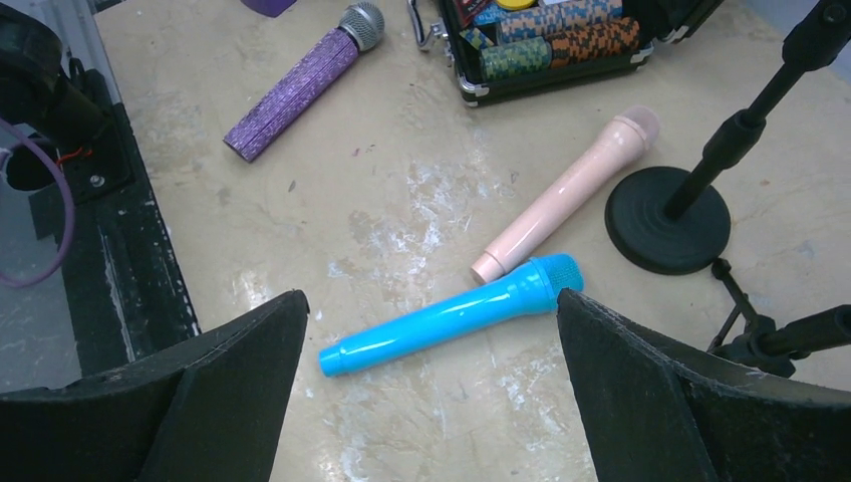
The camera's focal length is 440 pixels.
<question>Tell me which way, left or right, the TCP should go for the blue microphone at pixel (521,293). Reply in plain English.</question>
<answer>To line up with the blue microphone at pixel (521,293), the gripper must shift right.</answer>
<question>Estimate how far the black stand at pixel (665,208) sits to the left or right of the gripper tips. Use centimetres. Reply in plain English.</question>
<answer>The off-center distance of the black stand at pixel (665,208) from the gripper centerline is 21.4cm right.</answer>
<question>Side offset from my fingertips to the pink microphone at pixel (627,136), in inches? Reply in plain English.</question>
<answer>Taken left-right from the claw, the pink microphone at pixel (627,136) is located 7.3in right.</answer>
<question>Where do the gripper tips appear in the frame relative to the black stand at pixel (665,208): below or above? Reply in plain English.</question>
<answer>The gripper tips appear below the black stand at pixel (665,208) in the frame.</answer>
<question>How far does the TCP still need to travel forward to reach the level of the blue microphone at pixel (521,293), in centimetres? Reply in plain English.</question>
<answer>Projected onto the approach axis, the distance from the fingertips to the blue microphone at pixel (521,293) comes to 13.7cm.</answer>
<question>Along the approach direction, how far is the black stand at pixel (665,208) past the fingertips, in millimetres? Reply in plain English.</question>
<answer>The black stand at pixel (665,208) lies ahead of the gripper tips, along the gripper axis, by 213mm.</answer>
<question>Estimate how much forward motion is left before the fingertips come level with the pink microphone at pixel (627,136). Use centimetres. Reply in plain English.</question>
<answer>Depth-wise, along the approach, the pink microphone at pixel (627,136) lies in front of the fingers by 27.1cm.</answer>
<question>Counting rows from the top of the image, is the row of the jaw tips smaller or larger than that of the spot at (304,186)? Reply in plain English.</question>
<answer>The row number is larger for the jaw tips.</answer>
